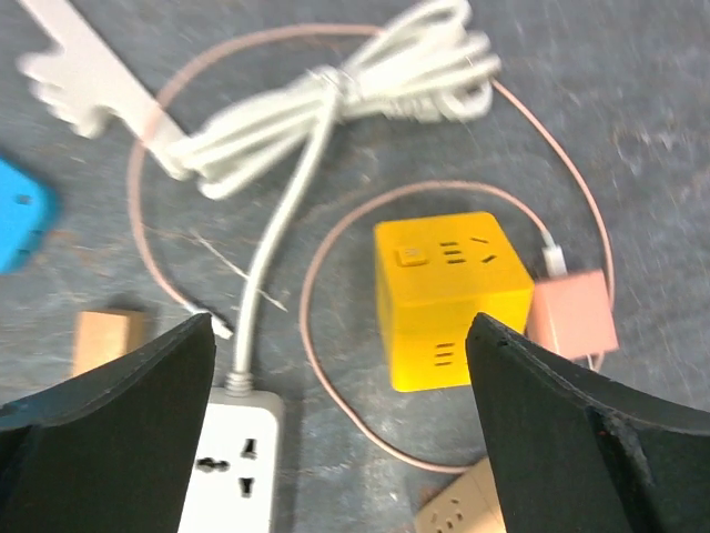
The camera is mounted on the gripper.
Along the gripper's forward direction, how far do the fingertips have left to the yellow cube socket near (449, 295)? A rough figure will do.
Estimated 33 millimeters.
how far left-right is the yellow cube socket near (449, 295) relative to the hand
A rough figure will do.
44 millimeters right to line up with the yellow cube socket near (449, 295).
